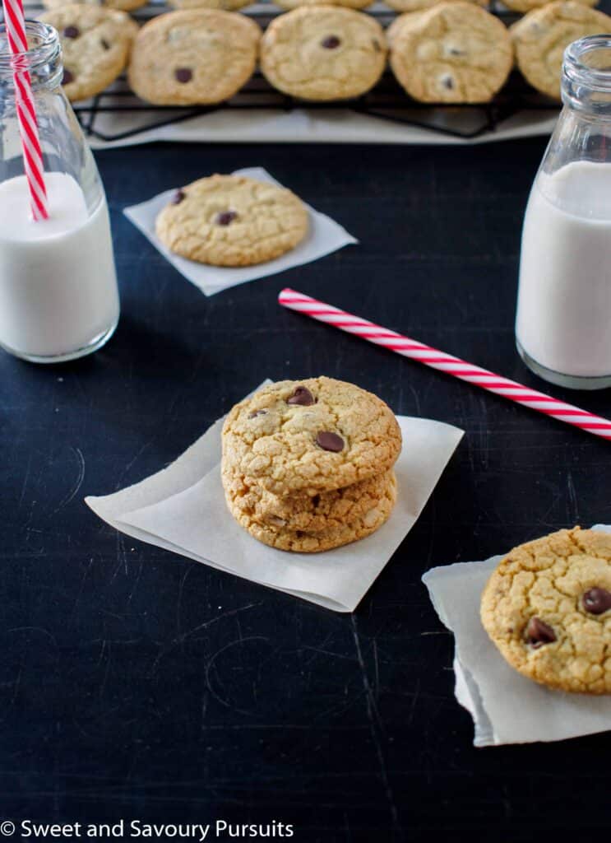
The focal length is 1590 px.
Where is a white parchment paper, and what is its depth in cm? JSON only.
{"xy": [232, 550], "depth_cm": 65.7}
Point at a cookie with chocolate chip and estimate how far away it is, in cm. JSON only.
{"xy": [310, 437], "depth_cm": 65.0}
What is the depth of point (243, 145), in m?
0.911
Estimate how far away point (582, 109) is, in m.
0.664
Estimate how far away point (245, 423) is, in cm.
66.5
